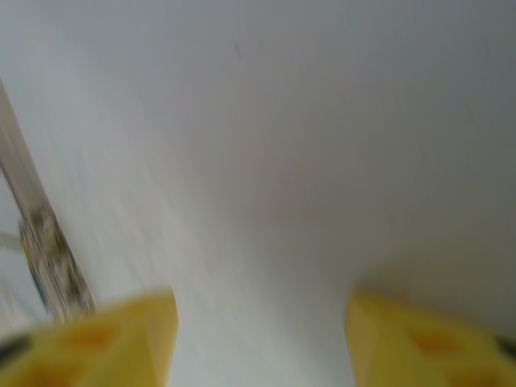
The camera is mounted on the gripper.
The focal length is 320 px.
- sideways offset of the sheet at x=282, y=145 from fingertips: right 0.6 cm
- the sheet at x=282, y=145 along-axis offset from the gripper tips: 1.8 cm
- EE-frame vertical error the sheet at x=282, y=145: up 4.4 cm
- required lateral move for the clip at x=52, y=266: left
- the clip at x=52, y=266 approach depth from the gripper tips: 7.4 cm
